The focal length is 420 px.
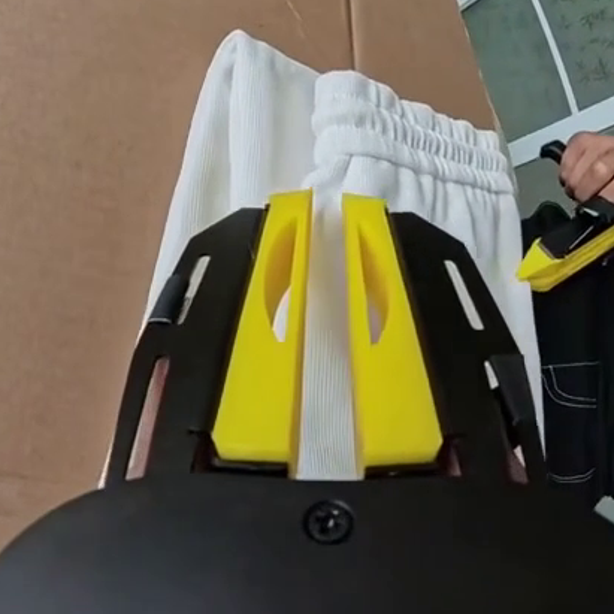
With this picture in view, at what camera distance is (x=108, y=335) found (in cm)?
24.1

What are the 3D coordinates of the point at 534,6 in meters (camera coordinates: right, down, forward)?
(1.265, -1.556, 1.657)

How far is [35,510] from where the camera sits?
203mm

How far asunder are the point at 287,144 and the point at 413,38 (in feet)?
1.212

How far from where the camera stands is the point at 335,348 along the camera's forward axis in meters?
0.271

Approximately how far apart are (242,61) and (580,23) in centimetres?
217.9

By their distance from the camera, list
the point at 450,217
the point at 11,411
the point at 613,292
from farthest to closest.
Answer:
the point at 613,292, the point at 450,217, the point at 11,411

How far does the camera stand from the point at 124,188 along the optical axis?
9.94 inches

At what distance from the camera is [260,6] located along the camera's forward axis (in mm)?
335

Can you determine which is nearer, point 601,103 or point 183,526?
point 183,526

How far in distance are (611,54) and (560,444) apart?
1843mm

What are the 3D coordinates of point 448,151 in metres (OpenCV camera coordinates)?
(0.129, -0.136, 0.344)

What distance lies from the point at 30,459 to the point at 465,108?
0.654 meters

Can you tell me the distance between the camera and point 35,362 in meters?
0.214

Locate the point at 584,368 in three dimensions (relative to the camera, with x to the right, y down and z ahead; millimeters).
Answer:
(394, 108, 531)

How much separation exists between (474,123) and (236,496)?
636 millimetres

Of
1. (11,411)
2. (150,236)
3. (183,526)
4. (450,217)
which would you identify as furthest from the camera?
(450,217)

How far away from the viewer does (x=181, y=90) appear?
281 millimetres

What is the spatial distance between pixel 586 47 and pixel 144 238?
2.203m

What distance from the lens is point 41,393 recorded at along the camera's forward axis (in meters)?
0.214

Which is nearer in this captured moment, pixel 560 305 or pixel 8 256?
pixel 8 256

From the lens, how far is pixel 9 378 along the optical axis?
204 millimetres

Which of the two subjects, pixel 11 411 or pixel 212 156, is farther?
pixel 212 156
